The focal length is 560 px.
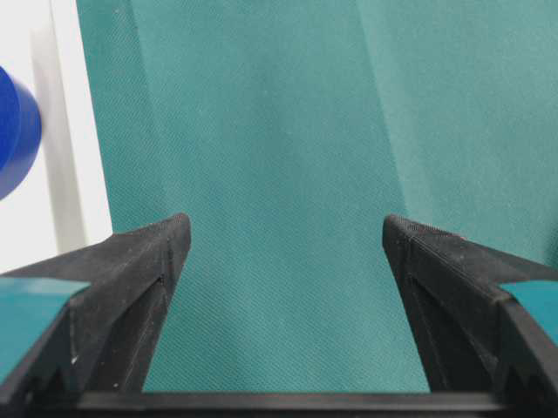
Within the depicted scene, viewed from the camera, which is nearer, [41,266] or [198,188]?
[41,266]

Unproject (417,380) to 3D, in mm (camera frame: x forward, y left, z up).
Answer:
(230, -61, -73)

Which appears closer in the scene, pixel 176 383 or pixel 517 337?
pixel 517 337

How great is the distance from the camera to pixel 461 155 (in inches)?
9.68

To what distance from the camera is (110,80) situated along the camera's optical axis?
0.268 m

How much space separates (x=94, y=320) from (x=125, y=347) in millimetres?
29

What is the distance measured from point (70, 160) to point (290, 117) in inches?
4.15

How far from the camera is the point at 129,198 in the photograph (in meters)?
0.256

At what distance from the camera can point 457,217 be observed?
0.241 m

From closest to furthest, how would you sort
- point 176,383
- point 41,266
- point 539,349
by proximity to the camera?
point 539,349, point 41,266, point 176,383

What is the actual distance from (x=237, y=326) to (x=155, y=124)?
101mm

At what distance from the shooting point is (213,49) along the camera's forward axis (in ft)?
0.873

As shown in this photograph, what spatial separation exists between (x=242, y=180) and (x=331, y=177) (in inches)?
1.59

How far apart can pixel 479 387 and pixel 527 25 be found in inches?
7.79

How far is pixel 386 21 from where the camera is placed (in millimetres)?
260

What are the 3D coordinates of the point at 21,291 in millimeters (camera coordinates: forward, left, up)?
(99, 45, -16)

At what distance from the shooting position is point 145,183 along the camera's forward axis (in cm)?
25.7

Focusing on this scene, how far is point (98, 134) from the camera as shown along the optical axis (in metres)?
0.263

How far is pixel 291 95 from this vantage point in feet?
0.848

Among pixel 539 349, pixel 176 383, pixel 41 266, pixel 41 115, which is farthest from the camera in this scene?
pixel 41 115

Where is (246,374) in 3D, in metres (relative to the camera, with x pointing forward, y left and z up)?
(0.237, 0.010, -0.073)

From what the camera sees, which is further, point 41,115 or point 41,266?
point 41,115
